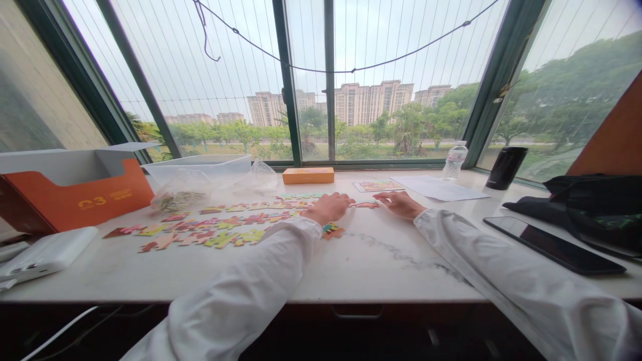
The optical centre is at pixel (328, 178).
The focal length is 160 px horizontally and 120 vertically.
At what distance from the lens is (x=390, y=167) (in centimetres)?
92.3

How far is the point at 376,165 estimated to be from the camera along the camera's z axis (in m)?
0.91

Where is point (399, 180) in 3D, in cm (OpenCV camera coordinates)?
(32.6, 1.5, 73.3)

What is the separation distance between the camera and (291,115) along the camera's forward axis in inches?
29.71

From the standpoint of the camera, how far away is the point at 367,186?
65.5 centimetres

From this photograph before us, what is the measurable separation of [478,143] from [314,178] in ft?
3.07

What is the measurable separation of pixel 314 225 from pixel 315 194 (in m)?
0.29

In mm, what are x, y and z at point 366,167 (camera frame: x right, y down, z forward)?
(215, -77, 920)

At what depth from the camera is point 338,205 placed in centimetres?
37.3

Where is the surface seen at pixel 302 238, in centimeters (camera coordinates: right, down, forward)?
(-4.4, 13.7, 26.8)

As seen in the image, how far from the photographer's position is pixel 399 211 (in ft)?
1.30

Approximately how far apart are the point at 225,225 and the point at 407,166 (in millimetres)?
920

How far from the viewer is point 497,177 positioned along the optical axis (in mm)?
610

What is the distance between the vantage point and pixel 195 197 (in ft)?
1.75

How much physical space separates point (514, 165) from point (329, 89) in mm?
855

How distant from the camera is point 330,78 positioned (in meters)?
0.74
